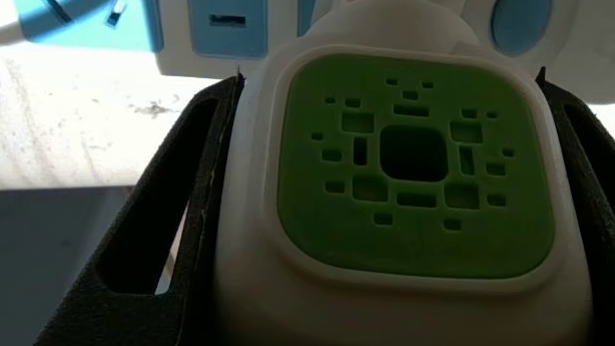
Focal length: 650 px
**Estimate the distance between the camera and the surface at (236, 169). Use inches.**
about 3.8 in

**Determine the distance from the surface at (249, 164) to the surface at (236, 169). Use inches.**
about 0.2 in

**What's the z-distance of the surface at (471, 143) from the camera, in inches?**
about 3.6 in

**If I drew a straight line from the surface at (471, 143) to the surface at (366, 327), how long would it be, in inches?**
about 1.2 in

